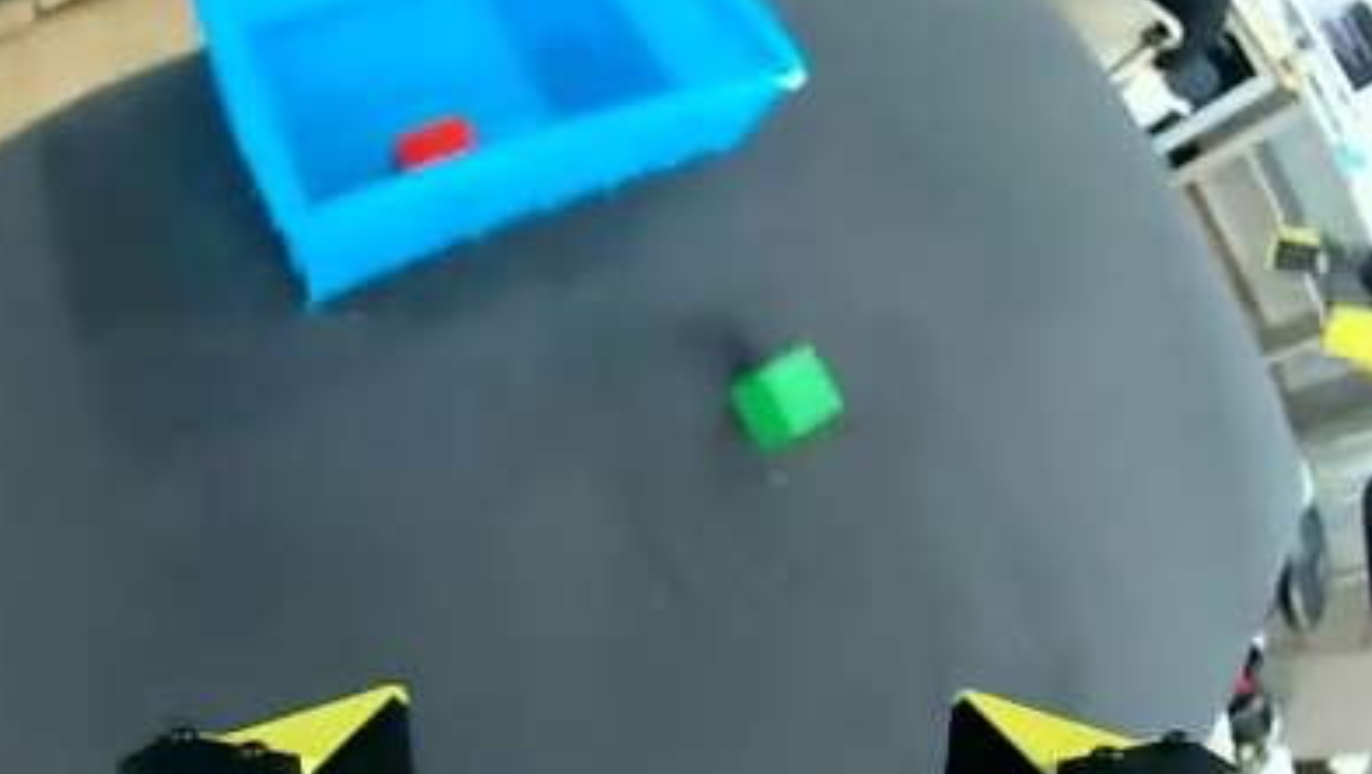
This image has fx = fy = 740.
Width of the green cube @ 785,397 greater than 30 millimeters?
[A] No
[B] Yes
[B]
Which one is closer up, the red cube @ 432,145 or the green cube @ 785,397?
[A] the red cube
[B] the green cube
[A]
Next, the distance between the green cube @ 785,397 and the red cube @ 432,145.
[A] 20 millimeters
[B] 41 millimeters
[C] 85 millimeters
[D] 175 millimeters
[D]
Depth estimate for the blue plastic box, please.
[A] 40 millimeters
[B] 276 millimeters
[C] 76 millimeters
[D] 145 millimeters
[B]
